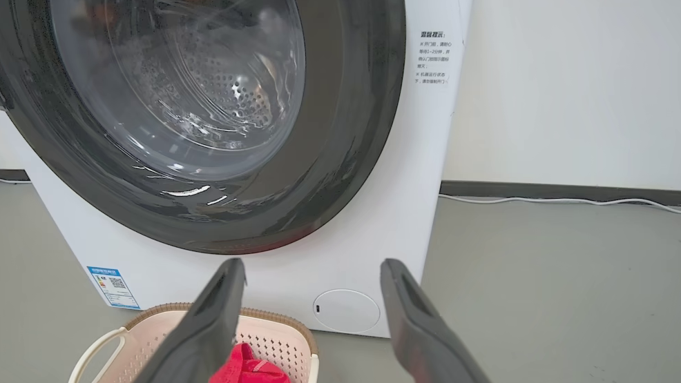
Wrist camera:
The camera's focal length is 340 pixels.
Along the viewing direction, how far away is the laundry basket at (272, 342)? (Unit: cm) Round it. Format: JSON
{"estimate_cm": 50}
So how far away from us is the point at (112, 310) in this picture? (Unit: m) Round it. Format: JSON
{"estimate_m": 0.68}
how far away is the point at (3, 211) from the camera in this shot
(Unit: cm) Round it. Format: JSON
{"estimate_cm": 105}
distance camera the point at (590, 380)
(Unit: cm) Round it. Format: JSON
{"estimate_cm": 56}
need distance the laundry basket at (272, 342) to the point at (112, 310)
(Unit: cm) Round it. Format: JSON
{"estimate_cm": 45}
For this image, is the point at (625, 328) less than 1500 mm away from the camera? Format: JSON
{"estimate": true}
